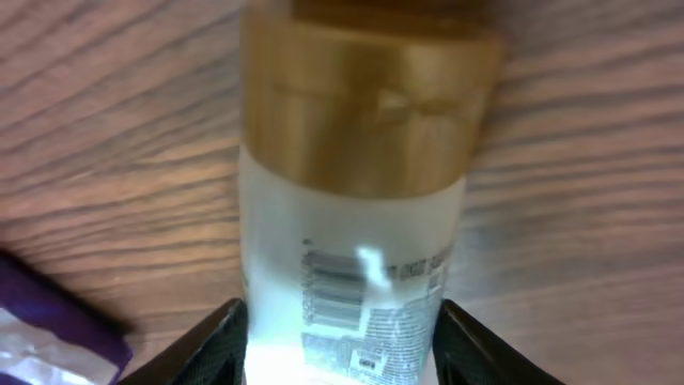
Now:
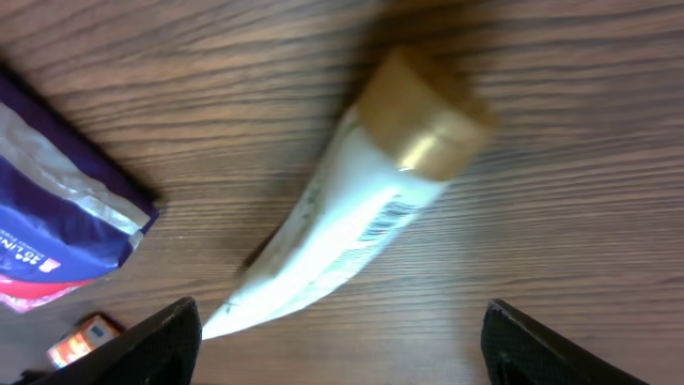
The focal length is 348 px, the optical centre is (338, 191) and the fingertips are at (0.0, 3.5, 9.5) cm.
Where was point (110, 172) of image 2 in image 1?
[66, 311]
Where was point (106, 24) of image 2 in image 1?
[42, 139]
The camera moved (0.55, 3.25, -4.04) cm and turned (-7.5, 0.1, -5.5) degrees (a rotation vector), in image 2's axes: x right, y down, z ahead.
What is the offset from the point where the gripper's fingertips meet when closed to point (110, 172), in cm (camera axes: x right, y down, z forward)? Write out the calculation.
Same point in image 1: (66, 311)
Lens distortion: small
Corrected for the turn = (66, 311) rotated by (7.5, -0.1, 5.5) degrees = (66, 237)
Shift in y = 237 − 172 = 65 px
Pixels from centre = 237 − 191 = 46 px
Depth = (focal length × move down − pixels from centre × move ahead) / shift = (348 × 3.25 − 46 × (-4.04)) / 65 = (1131 − (-185.84)) / 65 = 1316.84 / 65 = 20.3 cm
Right of the camera ≈ -13.5 cm
Down from the camera ≈ -1.1 cm
Offset = (right, down, depth) − fingertips = (-13.5, -1.1, 20.3) − (0.0, 3.5, 9.5) = (-13.5, -4.6, 10.8) cm
Between the fingers? no
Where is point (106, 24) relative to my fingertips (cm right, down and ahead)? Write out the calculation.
Same point in image 1: (42, 139)
Lens distortion: small
Corrected for the turn = (42, 139) rotated by (7.5, -0.1, 5.5) degrees = (40, 62)
Shift in x = 40 − 106 = -66 px
Pixels from centre = 40 − 338 = -298 px
Depth = (focal length × move right − pixels from centre × move ahead) / shift = (348 × 0.55 − (-298) × (-4.04)) / (-66) = (191.4 − 1203.92) / (-66) = -1012.52 / (-66) = 15.3 cm
Right of the camera ≈ -10.4 cm
Down from the camera ≈ -7.4 cm
Offset = (right, down, depth) − fingertips = (-10.4, -7.4, 15.3) − (0.0, 3.5, 9.5) = (-10.4, -10.9, 5.8) cm
Between the fingers? no
